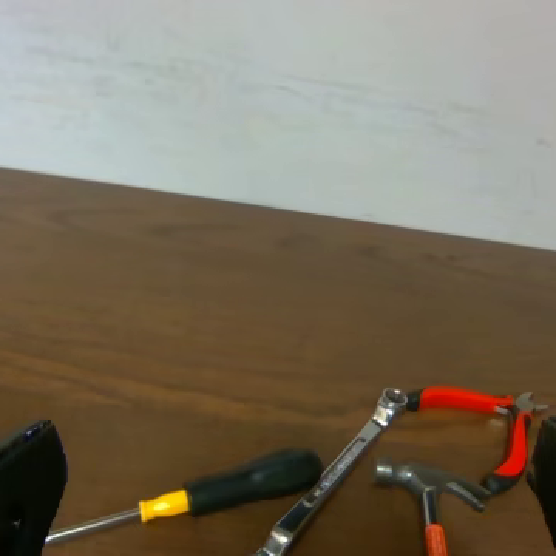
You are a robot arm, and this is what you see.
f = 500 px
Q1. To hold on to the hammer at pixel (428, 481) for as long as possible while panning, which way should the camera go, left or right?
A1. right

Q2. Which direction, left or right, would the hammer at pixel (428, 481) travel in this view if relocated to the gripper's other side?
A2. left

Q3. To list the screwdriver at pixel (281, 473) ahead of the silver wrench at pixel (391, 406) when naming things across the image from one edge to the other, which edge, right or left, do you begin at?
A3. left

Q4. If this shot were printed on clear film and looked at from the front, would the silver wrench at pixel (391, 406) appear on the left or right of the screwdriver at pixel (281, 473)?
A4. right

